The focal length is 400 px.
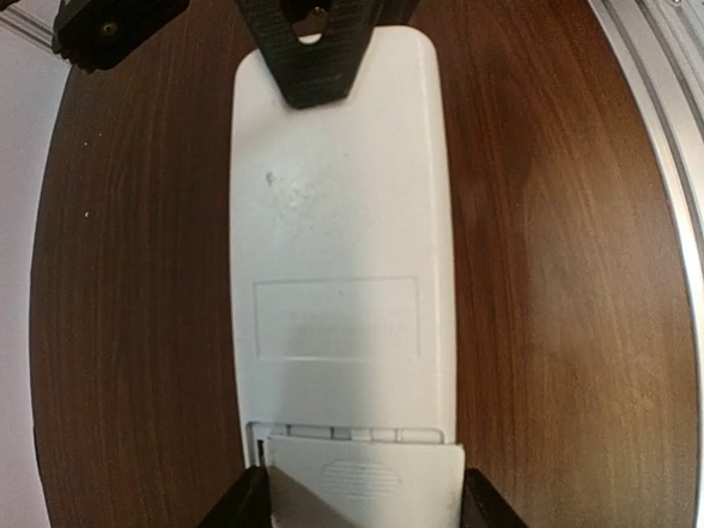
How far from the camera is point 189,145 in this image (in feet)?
1.15

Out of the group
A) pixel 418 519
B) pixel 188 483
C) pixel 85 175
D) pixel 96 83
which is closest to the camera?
pixel 418 519

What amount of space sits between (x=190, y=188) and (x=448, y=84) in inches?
9.12

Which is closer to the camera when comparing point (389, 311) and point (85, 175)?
point (389, 311)

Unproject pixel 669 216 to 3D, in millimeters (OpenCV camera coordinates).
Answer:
(193, -31, 193)

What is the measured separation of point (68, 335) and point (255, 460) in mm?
424

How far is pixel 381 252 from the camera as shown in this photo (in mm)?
87

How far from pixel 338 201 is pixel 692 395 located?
0.24 m

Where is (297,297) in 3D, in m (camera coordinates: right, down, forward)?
(-0.012, 0.008, 0.090)

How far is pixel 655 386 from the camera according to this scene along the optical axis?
0.593 ft

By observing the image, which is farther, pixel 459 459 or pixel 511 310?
pixel 511 310

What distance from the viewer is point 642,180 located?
20.3 cm

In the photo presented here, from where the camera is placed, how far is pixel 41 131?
51.1cm

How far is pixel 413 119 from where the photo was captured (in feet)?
0.29

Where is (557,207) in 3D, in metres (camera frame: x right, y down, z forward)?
(0.124, -0.035, 0.221)

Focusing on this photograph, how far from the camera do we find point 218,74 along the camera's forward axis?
0.35 meters

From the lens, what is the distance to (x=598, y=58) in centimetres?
22.3

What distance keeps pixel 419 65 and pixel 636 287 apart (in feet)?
0.64

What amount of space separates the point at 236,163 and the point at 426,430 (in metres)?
0.08

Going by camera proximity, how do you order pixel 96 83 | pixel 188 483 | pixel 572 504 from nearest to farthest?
1. pixel 572 504
2. pixel 188 483
3. pixel 96 83

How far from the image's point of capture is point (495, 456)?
0.688ft

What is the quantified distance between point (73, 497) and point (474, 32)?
63.4 centimetres
